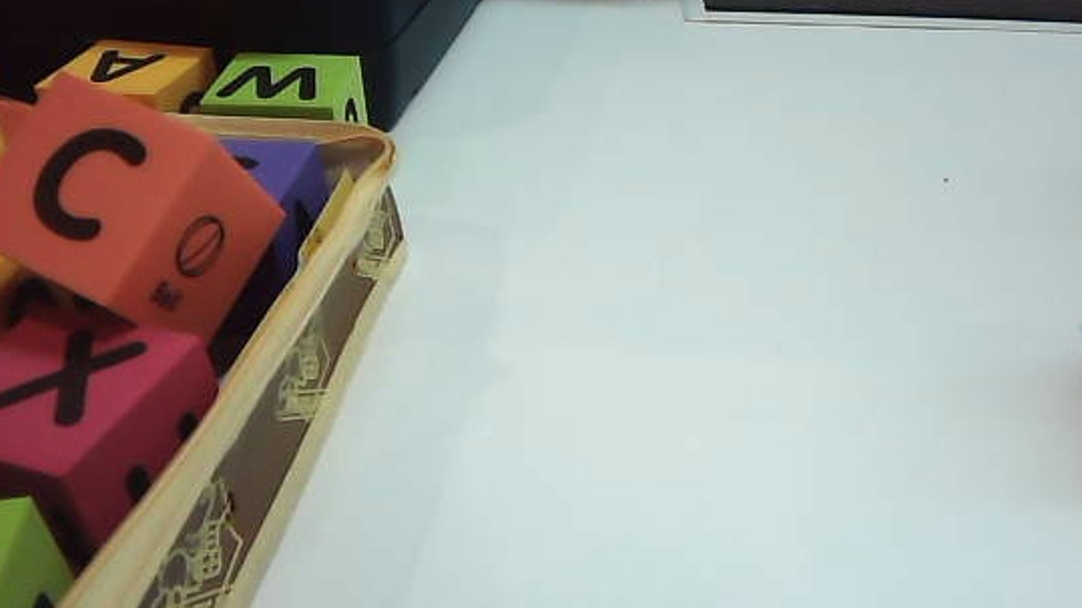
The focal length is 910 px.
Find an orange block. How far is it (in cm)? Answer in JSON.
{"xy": [107, 197], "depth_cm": 23.2}
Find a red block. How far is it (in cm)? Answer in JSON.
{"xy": [67, 418], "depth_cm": 21.1}
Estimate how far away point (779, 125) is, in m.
0.46
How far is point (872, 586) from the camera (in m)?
0.24
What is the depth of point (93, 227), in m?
0.23
